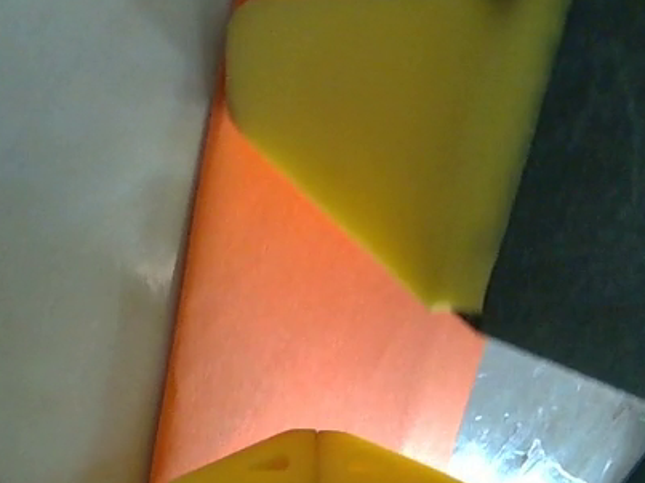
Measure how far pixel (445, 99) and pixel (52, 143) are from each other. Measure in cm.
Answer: 4.1 centimetres
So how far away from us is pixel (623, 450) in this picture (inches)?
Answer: 13.0 inches
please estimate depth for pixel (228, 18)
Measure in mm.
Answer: 77 millimetres
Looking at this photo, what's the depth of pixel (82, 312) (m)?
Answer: 0.076 metres
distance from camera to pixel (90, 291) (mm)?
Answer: 76 millimetres
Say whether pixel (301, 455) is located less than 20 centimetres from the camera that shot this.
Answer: yep
